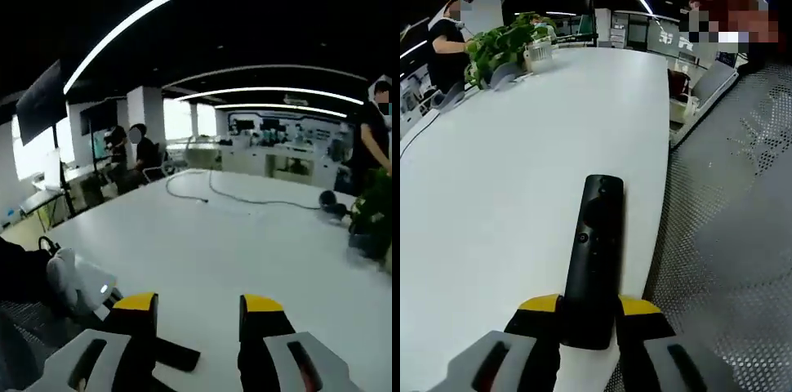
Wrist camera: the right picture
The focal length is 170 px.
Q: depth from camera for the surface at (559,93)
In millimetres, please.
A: ~333 millimetres
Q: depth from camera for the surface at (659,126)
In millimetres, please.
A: ~255 millimetres
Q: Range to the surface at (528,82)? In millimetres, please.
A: ~413 millimetres
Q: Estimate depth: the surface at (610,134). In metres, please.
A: ~0.235 metres
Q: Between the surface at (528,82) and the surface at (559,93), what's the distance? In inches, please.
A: ~7.4 inches
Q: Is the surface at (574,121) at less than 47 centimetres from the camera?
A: Yes
